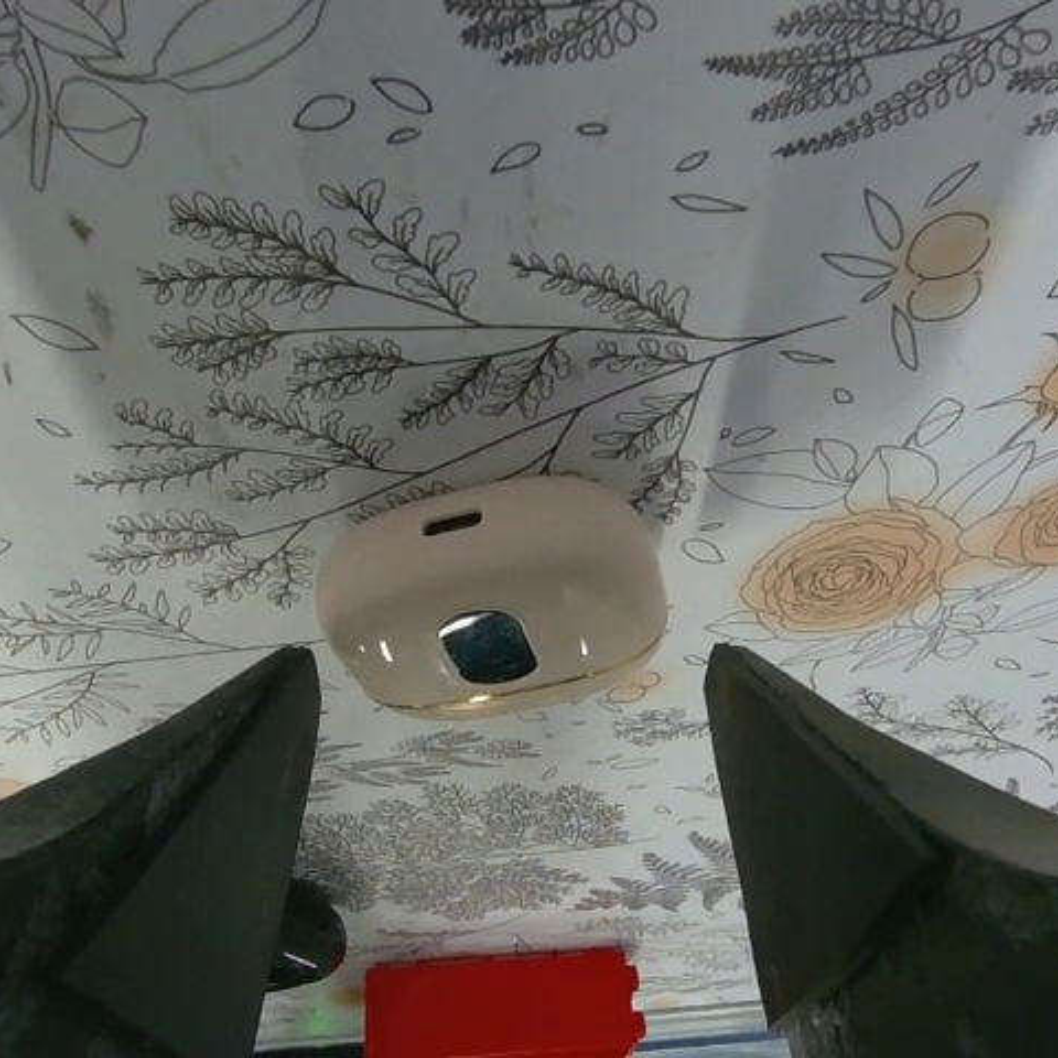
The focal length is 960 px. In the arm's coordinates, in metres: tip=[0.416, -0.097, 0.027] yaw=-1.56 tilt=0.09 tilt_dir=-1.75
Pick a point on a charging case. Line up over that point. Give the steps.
Charging case: at (490, 589)
Where the gripper would land: (510, 656)
Offset right in the image ≈ -0.003 m
Offset up in the image ≈ 0.019 m
Image right, in the arm's axes = (cos(yaw), sin(yaw)) = (cos(-1.56), sin(-1.56)) = (0.011, -1.000)
Image up, in the arm's axes = (-sin(yaw), cos(yaw)) = (1.000, 0.011)
Move = offset right * image right + offset up * image up = -0.003 * (0.011, -1.000) + 0.019 * (1.000, 0.011) = (0.019, 0.003) m
New position = tip + move = (0.416, -0.097) + (0.019, 0.003) = (0.435, -0.094) m
Distance to move = sqrt(0.019^2 + 0.003^2) = 0.019 m
Lined up already (within 0.02 m)? 0.019 < 0.02, so yes
